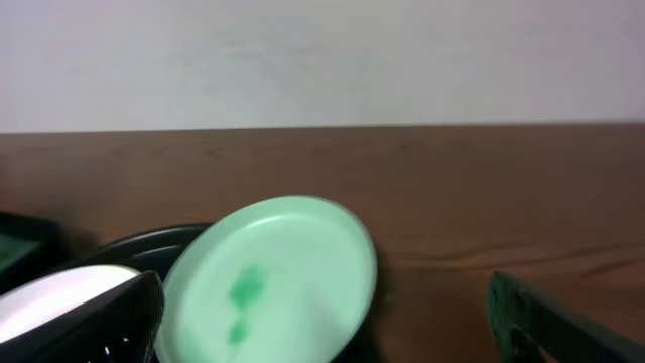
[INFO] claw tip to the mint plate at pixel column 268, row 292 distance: 192 mm
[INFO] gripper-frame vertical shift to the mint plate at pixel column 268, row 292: down: 128 mm
